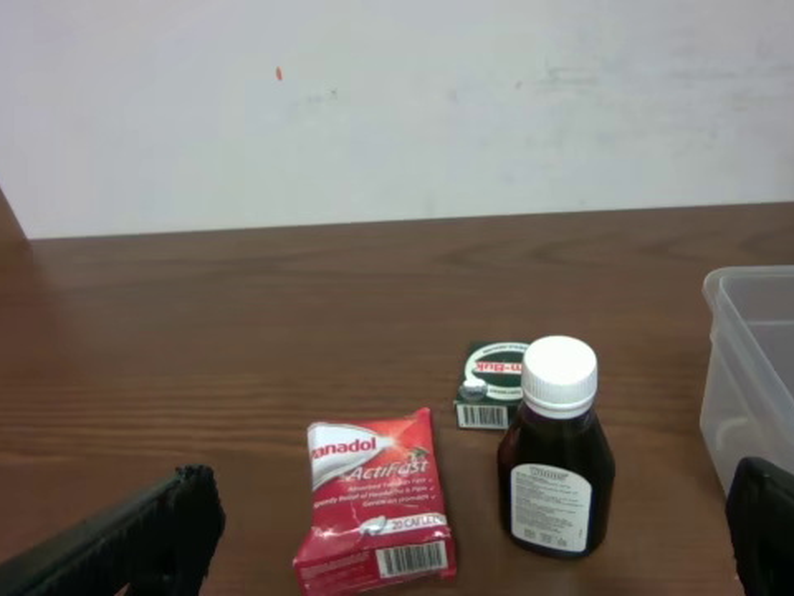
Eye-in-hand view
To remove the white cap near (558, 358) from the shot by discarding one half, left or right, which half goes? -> right
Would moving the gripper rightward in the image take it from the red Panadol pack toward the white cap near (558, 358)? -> yes
